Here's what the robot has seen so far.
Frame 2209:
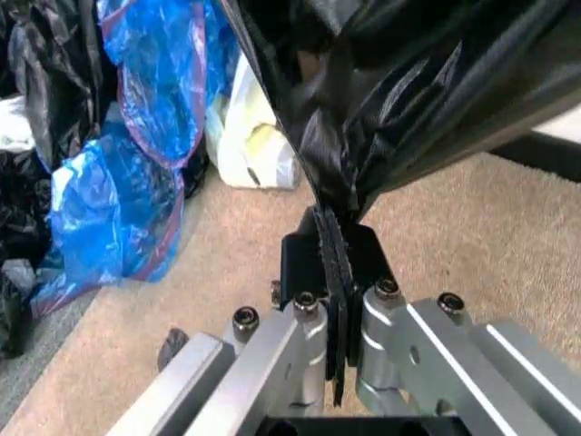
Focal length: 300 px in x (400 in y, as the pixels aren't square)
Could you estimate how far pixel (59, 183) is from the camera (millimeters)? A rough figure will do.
Its depth is about 512 millimeters.

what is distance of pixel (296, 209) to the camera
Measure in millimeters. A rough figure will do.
I'd estimate 583 millimeters.

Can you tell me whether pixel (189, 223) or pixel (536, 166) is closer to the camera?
Pixel (536, 166) is closer to the camera.

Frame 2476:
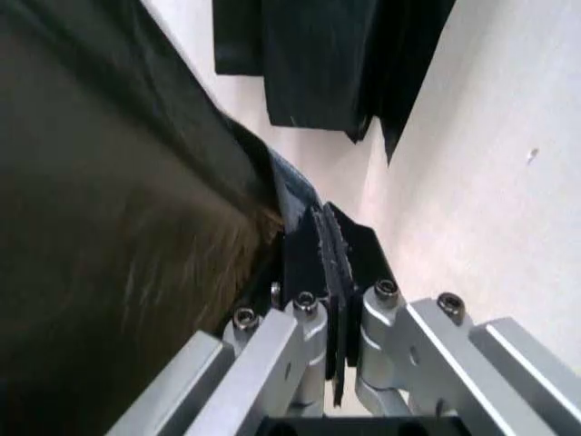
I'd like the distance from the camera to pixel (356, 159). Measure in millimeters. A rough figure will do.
Maybe 315 millimeters.

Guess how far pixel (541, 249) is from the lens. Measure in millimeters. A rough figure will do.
Roughly 219 millimeters from the viewpoint.

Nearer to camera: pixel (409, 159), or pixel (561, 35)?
That's pixel (561, 35).

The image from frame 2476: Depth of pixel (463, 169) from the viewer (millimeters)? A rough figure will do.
Around 244 millimeters.

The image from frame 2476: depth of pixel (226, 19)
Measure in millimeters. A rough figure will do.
The camera is 300 millimeters from pixel (226, 19).

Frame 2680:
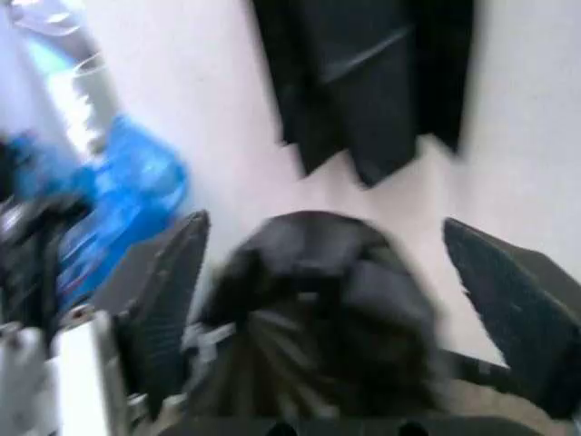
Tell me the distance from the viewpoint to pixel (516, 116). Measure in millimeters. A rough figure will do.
It's about 352 millimeters away.

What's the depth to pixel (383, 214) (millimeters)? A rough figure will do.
I'd say 505 millimeters.

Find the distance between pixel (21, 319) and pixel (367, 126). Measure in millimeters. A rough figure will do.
About 727 millimeters, straight-line.

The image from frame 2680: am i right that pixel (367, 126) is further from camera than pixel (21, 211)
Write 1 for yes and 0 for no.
0

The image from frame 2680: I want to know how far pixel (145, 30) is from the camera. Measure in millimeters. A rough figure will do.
I'd say 547 millimeters.

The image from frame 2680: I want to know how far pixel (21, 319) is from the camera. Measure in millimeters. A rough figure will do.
It's 599 millimeters away.

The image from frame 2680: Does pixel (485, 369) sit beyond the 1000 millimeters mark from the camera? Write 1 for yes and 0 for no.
0

